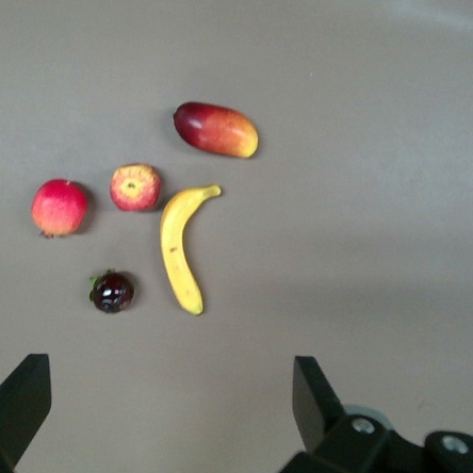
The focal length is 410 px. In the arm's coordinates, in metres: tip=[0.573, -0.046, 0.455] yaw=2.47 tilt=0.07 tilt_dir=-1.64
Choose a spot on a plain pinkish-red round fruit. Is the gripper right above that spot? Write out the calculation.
Plain pinkish-red round fruit: pixel (60, 201)
Spot straight below the gripper: (202, 252)
Offset right in the picture ≈ -0.190 m
Offset up in the picture ≈ 0.079 m
Picture right, in the arm's axes = (cos(yaw), sin(yaw)) = (cos(2.47), sin(2.47)) = (-0.783, 0.622)
Picture up, in the arm's axes = (-sin(yaw), cos(yaw)) = (-0.622, -0.783)
Move = offset right · picture right + offset up · picture up = -0.190 · (-0.783, 0.622) + 0.079 · (-0.622, -0.783) = (0.100, -0.180) m
New position = tip + move = (0.573, -0.046) + (0.100, -0.180) = (0.673, -0.226) m
Distance to move = √(0.100² + (-0.180)²) = 0.206 m
Lined up (within 0.02 m)? 0.206 ≥ 0.02, so no
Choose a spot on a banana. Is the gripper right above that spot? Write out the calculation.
Banana: pixel (188, 200)
Spot straight below the gripper: (202, 252)
Offset right in the picture ≈ -0.018 m
Offset up in the picture ≈ 0.078 m
Picture right, in the arm's axes = (cos(yaw), sin(yaw)) = (cos(2.47), sin(2.47)) = (-0.783, 0.622)
Picture up, in the arm's axes = (-sin(yaw), cos(yaw)) = (-0.622, -0.783)
Move = offset right · picture right + offset up · picture up = -0.018 · (-0.783, 0.622) + 0.078 · (-0.622, -0.783) = (-0.034, -0.072) m
New position = tip + move = (0.573, -0.046) + (-0.034, -0.072) = (0.539, -0.118) m
Distance to move = √((-0.034)² + (-0.072)²) = 0.080 m
Lined up (within 0.02 m)? 0.080 ≥ 0.02, so no
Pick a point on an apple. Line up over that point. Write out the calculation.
Apple: pixel (135, 182)
Spot straight below the gripper: (202, 252)
Offset right in the picture ≈ -0.086 m
Offset up in the picture ≈ 0.103 m
Picture right, in the arm's axes = (cos(yaw), sin(yaw)) = (cos(2.47), sin(2.47)) = (-0.783, 0.622)
Picture up, in the arm's axes = (-sin(yaw), cos(yaw)) = (-0.622, -0.783)
Move = offset right · picture right + offset up · picture up = -0.086 · (-0.783, 0.622) + 0.103 · (-0.622, -0.783) = (0.003, -0.134) m
New position = tip + move = (0.573, -0.046) + (0.003, -0.134) = (0.576, -0.180) m
Distance to move = √(0.003² + (-0.134)²) = 0.134 m
Lined up before moving (within 0.02 m)? 0.134 ≥ 0.02, so no
